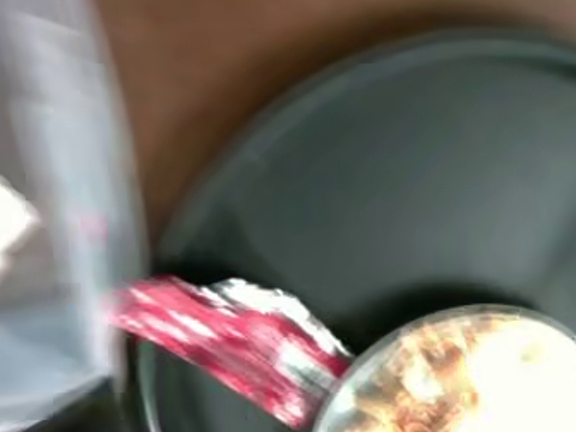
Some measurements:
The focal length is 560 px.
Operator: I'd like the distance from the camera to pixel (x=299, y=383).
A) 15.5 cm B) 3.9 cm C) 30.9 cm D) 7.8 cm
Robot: C)
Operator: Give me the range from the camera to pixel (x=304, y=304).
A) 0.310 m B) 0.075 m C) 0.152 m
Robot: A)
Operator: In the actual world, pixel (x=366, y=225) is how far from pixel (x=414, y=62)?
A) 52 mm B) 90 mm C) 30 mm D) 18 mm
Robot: B)
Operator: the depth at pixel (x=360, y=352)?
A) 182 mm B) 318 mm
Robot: B)
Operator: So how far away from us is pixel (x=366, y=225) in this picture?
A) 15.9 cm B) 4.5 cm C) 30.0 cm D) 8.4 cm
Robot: C)
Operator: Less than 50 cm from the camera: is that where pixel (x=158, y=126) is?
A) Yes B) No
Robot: A)
